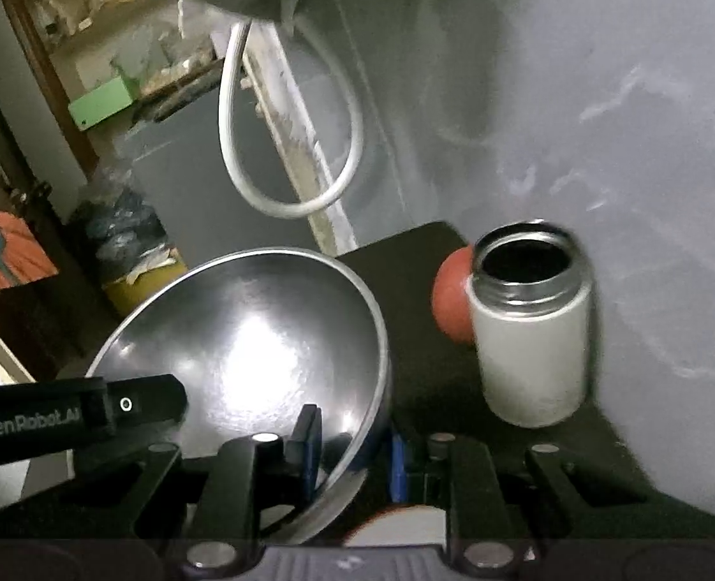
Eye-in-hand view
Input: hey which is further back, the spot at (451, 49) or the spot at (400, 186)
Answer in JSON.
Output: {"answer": "spot at (400, 186)"}
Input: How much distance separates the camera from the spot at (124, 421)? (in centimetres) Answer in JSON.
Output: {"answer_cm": 14.9}
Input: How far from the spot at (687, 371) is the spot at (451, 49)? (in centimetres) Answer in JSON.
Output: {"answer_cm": 25.0}
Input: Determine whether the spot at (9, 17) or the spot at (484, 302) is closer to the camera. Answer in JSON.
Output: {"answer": "spot at (484, 302)"}
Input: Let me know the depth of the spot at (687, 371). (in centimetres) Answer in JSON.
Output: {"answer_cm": 16.7}
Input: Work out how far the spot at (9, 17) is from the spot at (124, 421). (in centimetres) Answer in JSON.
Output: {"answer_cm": 211.6}
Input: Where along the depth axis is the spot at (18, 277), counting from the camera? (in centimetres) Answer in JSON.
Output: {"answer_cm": 142.8}
